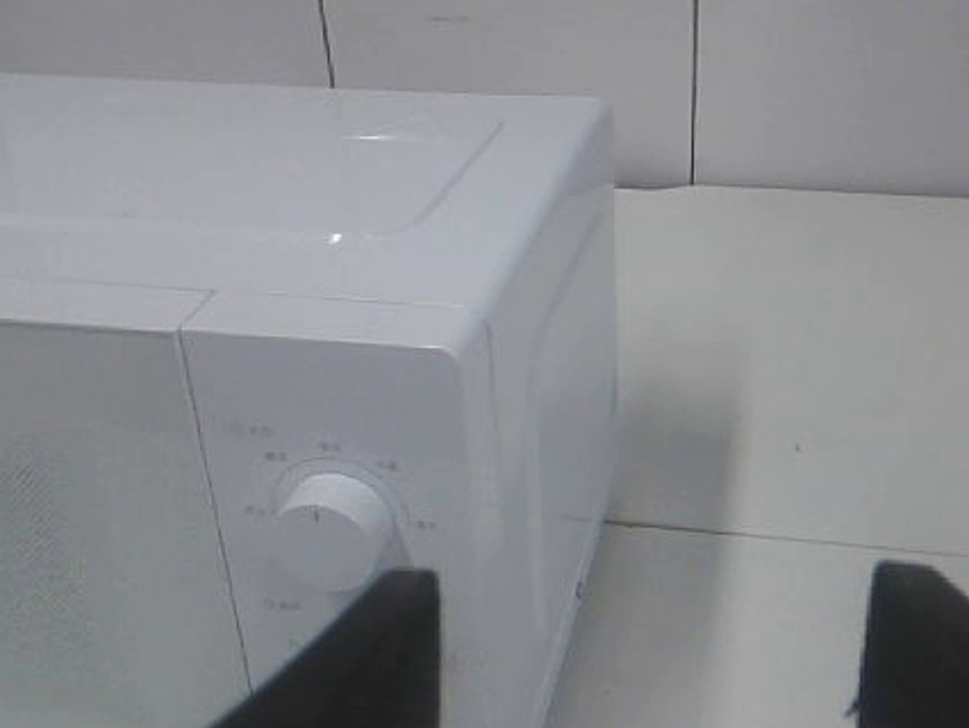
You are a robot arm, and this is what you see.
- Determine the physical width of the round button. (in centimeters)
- Around 3.7 centimeters
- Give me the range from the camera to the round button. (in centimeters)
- Around 37.1 centimeters
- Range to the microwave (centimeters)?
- Around 36.4 centimeters
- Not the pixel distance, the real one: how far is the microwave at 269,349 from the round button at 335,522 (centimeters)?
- Around 6.0 centimeters
